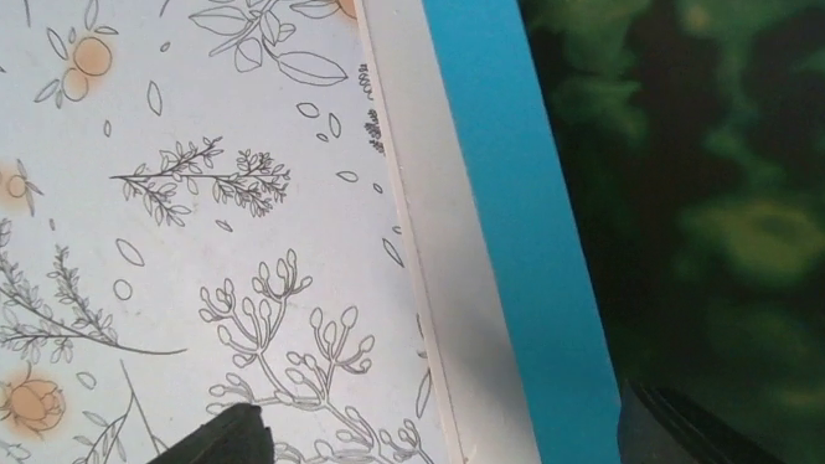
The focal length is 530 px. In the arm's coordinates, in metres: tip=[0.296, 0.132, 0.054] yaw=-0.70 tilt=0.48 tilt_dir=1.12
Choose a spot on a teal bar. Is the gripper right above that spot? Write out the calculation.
Teal bar: pixel (500, 189)
Going straight down, the gripper lands at: (468, 375)
Gap right in the picture ≈ 0.010 m
Gap up in the picture ≈ 0.046 m
Picture right, in the arm's axes = (cos(yaw), sin(yaw)) = (cos(-0.70), sin(-0.70)) = (0.765, -0.644)
Picture up, in the arm's axes = (-sin(yaw), cos(yaw)) = (0.644, 0.765)
Move = gap right · picture right + gap up · picture up = 0.010 · (0.765, -0.644) + 0.046 · (0.644, 0.765) = (0.037, 0.029) m
Target = tip + move = (0.296, 0.132) + (0.037, 0.029) = (0.333, 0.161) m
Distance to move = √(0.037² + 0.029²) = 0.047 m
Lined up (within 0.02 m)? 0.047 ≥ 0.02, so no
